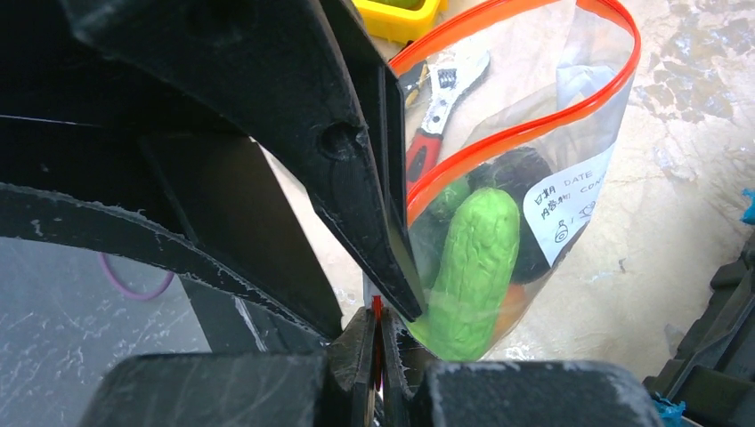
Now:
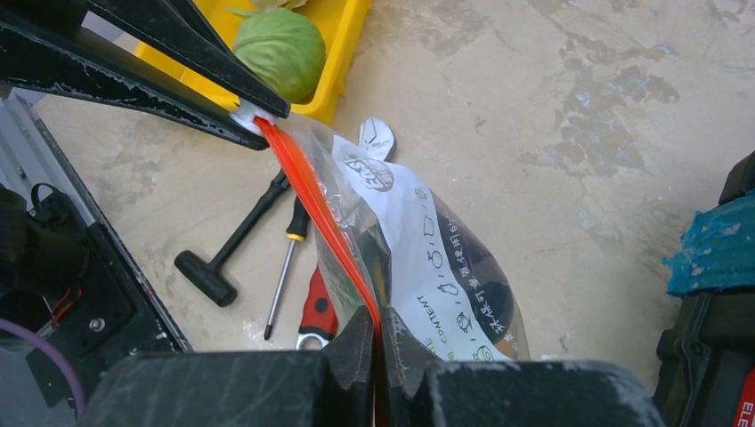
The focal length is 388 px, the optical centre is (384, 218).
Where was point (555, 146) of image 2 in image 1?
[645, 87]
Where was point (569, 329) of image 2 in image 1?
[629, 253]
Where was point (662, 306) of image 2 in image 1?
[724, 246]
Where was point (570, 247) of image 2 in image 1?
[643, 182]
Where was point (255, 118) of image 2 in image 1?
moved
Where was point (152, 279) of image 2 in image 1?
hidden
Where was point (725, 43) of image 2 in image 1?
out of view
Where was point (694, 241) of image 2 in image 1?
out of view
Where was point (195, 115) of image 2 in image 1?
moved
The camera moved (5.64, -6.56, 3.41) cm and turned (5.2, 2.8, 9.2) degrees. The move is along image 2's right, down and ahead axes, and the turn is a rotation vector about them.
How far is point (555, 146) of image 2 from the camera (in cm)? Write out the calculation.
Match in image 1: (645, 87)
Lens distortion: small
Without the rotation = (645, 87) rotated by (-5.2, -2.8, -9.2) degrees = (591, 92)
Parallax in y = 92 - 146 = -54 px
Pixels from centre = 92 - 218 = -126 px
Depth = (focal length * move down - pixels from centre * move ahead) / parallax = (388 * (-6.56) - (-126) * 3.41) / (-54) = (-2545.28 - (-429.66)) / (-54) = -2115.62 / (-54) = 39.2 cm
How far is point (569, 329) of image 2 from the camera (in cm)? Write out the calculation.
Match in image 1: (629, 253)
Lens distortion: small
Without the rotation = (629, 253) rotated by (-5.2, -2.8, -9.2) degrees = (610, 250)
Parallax in y = 250 - 329 = -79 px
Pixels from centre = 250 - 218 = 32 px
Depth = (focal length * move down - pixels from centre * move ahead) / parallax = (388 * (-6.56) - 32 * 3.41) / (-79) = (-2545.28 - 109.12) / (-79) = -2654.4 / (-79) = 33.6 cm
